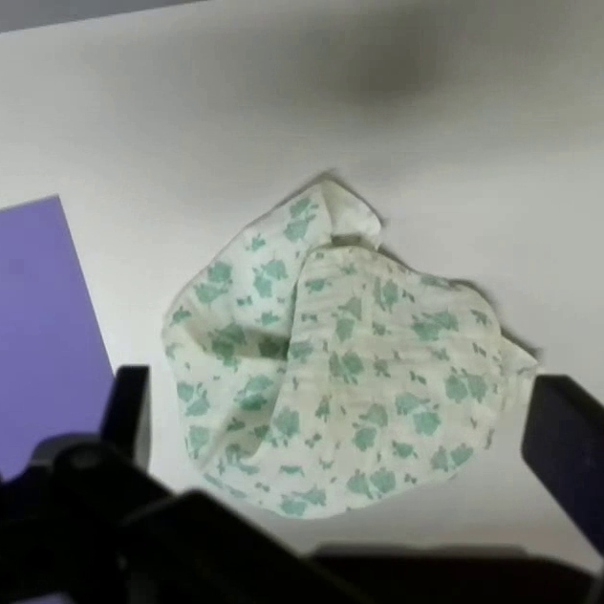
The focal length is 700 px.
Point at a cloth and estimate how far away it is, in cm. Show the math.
Location: (349, 368)
Edge pixels: (214, 258), (436, 481)
Span in pixels = √((436 − 214)² + (481 − 258)²) = 315 px
Actual span ≈ 17.2 cm
Distance from the camera = focal length × actual span / span in pixels = 700 × 17.2 / 315 = 38.2 cm
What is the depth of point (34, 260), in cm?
38.7
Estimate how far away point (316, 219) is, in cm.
36.9
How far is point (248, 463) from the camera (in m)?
0.349
